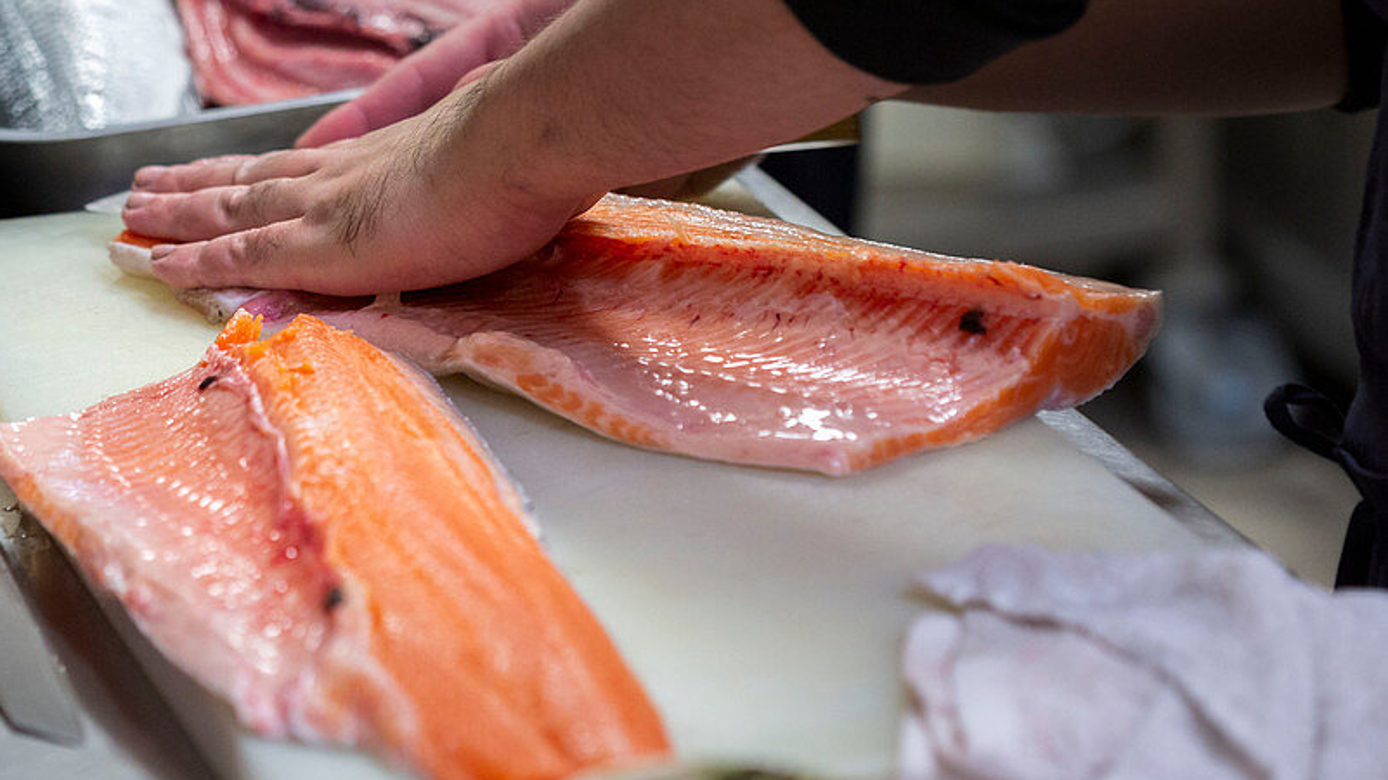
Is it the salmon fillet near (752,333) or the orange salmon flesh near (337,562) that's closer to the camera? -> orange salmon flesh
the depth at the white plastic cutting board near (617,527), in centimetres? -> 101.3
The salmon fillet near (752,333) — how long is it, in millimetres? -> 388
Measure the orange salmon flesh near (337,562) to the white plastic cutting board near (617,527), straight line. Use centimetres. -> 11.4
